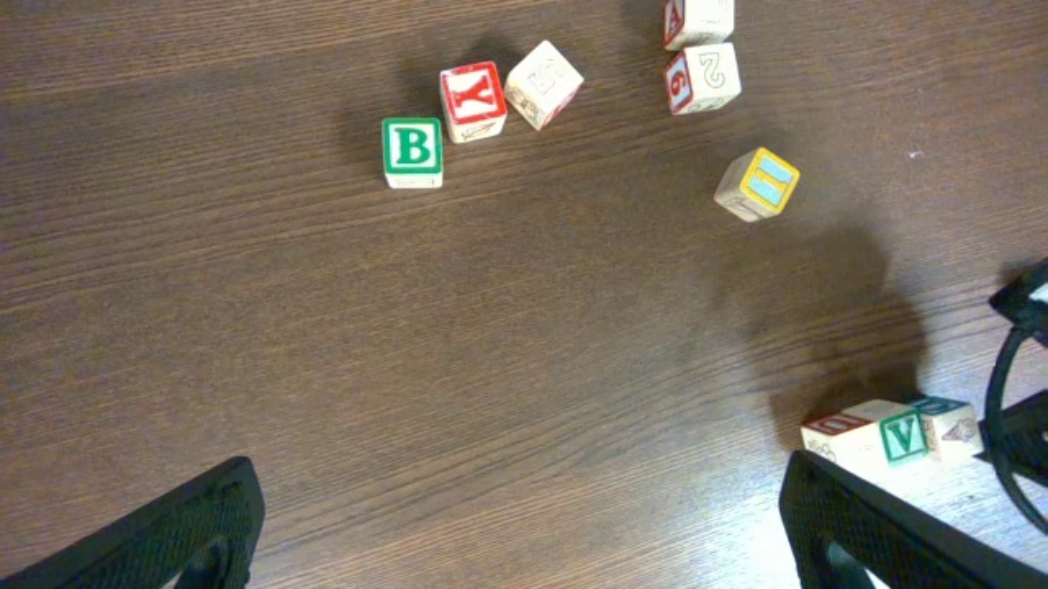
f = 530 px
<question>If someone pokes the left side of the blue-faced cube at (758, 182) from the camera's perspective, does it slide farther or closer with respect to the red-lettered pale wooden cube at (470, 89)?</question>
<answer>farther</answer>
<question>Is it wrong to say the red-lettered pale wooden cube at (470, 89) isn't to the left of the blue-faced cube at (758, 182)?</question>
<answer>yes</answer>
